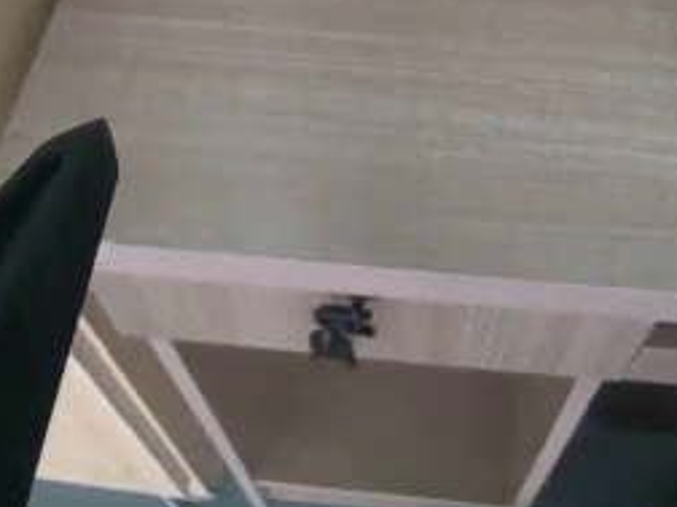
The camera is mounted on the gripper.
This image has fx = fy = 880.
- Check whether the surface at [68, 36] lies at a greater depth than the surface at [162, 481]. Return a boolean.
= false
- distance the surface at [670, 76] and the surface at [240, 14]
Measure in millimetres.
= 218
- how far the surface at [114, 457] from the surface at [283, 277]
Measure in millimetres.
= 536
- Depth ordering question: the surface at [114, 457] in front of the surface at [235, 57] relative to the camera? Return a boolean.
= false
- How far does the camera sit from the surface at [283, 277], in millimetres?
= 398
